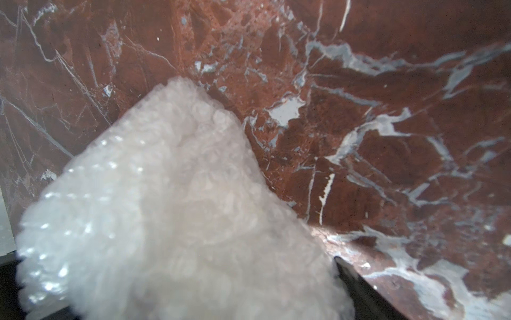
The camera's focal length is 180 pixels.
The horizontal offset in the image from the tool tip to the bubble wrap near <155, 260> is 4 centimetres left.
